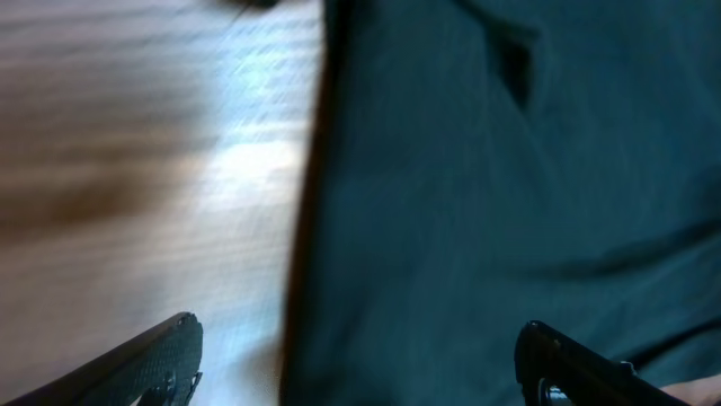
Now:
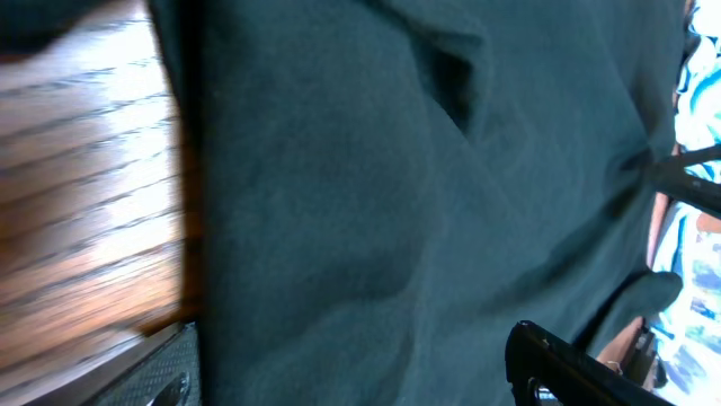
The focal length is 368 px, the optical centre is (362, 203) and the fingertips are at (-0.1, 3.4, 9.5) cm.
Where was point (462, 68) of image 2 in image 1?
[524, 54]
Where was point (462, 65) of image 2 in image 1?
[523, 52]
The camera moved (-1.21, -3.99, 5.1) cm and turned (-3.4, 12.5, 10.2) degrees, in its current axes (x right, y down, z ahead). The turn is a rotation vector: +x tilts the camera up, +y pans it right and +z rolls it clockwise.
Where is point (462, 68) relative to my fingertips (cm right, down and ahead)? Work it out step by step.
In image 1: (524, 54)
Lens distortion: small
Without the rotation = (524, 54) rotated by (3.4, -12.5, -10.2) degrees = (410, 19)
Parallax in x = 410 - 462 = -52 px
Pixels from centre = 410 - 362 = 48 px
Depth = (focal length * move right - pixels from centre * move ahead) / parallax = (368 * (-1.21) - 48 * 5.1) / (-52) = (-445.28 - 244.8) / (-52) = -690.08 / (-52) = 13.3 cm
Right of the camera = (x - centre x) * depth / focal length = (462 - 362) * 13.3 / 368 = 3.6 cm
Down from the camera = (y - centre y) * depth / focal length = (68 - 203) * 13.3 / 368 = -4.9 cm
From the fingertips = (right, down, depth) - fingertips = (3.6, -4.9, 13.3) - (-0.1, 3.4, 9.5) = (3.7, -8.3, 3.8) cm
Between the fingers? no
